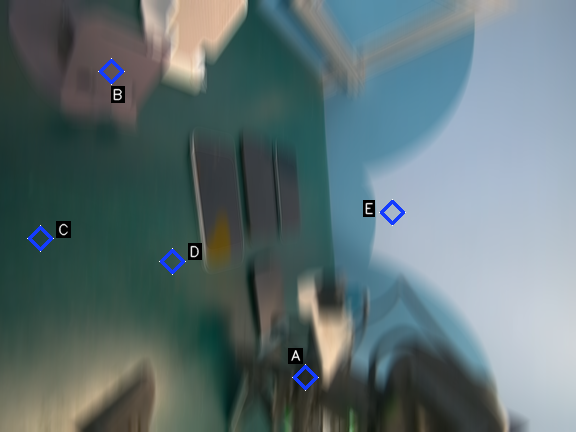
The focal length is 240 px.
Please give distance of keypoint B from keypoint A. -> 293 millimeters
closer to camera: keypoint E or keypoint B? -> keypoint B
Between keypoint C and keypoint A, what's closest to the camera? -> keypoint C
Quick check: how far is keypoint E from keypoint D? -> 540 millimeters
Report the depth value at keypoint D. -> 263 millimeters
